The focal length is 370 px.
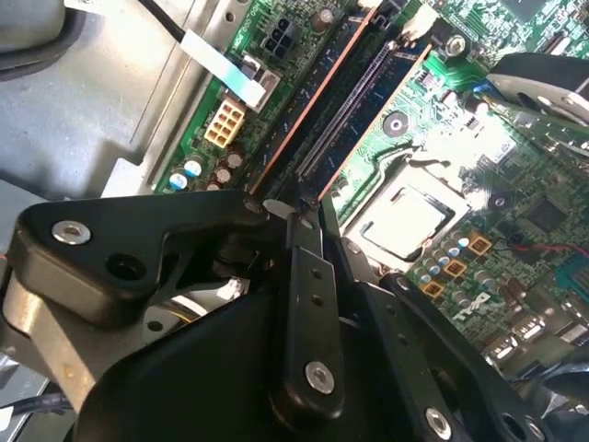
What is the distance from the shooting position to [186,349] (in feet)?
0.210

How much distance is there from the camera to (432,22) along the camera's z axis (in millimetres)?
132

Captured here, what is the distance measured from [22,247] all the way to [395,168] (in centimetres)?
15.4

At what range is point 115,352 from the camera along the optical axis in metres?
0.064

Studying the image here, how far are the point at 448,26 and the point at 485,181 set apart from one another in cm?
8.5

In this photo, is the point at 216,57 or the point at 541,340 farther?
the point at 541,340

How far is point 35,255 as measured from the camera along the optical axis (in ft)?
0.207

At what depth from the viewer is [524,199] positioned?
194mm

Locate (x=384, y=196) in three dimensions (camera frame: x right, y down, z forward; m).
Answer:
(0.046, -0.012, 0.183)

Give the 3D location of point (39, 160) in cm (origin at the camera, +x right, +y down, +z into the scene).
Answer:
(-13.1, -3.1, 18.6)

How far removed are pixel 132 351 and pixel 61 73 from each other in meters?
0.157

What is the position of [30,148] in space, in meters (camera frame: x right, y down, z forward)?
(-0.133, -0.036, 0.182)

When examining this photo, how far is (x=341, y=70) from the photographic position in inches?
5.95

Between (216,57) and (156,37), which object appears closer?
(216,57)

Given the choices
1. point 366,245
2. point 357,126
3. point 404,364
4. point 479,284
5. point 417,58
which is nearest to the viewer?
point 404,364

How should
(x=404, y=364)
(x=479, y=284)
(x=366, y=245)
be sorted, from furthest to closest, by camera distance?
(x=479, y=284) > (x=366, y=245) > (x=404, y=364)

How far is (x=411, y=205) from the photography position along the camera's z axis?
0.613 ft

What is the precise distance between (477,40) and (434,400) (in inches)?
5.83

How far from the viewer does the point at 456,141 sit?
17.5 centimetres

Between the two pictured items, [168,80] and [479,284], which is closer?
[168,80]

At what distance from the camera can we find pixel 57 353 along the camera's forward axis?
2.51 inches

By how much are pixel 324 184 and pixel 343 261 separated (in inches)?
1.75

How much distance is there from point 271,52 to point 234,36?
0.067ft
